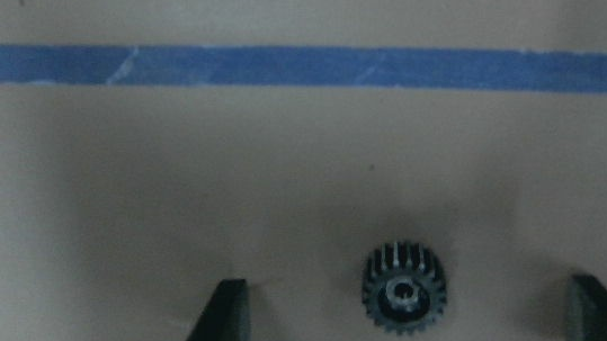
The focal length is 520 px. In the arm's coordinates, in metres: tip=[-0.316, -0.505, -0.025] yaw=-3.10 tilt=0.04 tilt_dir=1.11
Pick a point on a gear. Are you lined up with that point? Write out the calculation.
Gear: pixel (403, 279)
Going straight down, the gripper lands at: (403, 288)
Error right in the image: about 0.000 m
Error up in the image: about 0.015 m
Image right, in the arm's axes = (cos(yaw), sin(yaw)) = (cos(-3.10), sin(-3.10)) = (-0.999, -0.042)
Image up, in the arm's axes = (-sin(yaw), cos(yaw)) = (0.042, -0.999)
Move = error right * image right + error up * image up = 0.000 * (-0.999, -0.042) + 0.015 * (0.042, -0.999) = (0.001, -0.015) m
Goal = tip + move = (-0.316, -0.505) + (0.001, -0.015) = (-0.315, -0.520) m
Length of the move = sqrt(0.001^2 + (-0.015)^2) = 0.015 m
Lined up (within 0.02 m)? 0.015 < 0.02, so yes
